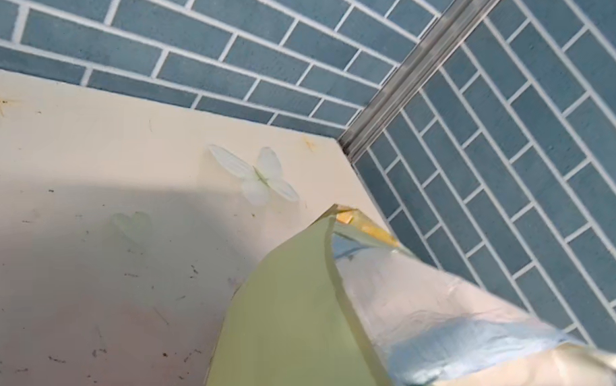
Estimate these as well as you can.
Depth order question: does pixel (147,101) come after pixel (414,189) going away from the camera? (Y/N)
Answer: N
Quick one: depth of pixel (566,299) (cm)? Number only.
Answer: 56.6
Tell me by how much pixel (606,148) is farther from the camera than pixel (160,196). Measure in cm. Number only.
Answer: 12.2
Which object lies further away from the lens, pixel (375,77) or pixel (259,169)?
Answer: pixel (375,77)
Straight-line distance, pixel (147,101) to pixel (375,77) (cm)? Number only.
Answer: 35.0
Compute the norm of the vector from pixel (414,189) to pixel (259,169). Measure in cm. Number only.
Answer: 29.2
